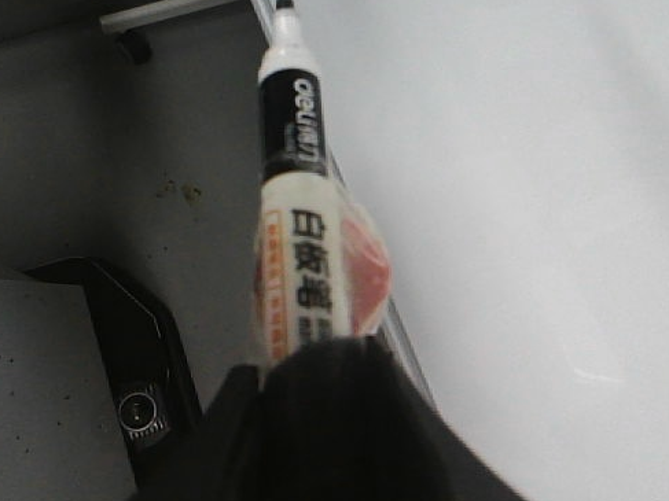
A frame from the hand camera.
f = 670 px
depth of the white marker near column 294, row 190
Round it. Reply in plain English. The distance between the lens and the white marker near column 294, row 190 is 14cm.
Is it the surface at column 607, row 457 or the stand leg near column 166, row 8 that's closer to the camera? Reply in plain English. Between the surface at column 607, row 457 and the stand leg near column 166, row 8, the lens is nearest to the surface at column 607, row 457.
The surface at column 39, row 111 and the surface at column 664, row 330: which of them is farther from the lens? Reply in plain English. Given the surface at column 39, row 111 and the surface at column 664, row 330, the farther one from the lens is the surface at column 39, row 111.
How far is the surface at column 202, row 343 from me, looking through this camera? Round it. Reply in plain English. The depth of the surface at column 202, row 343 is 108cm.
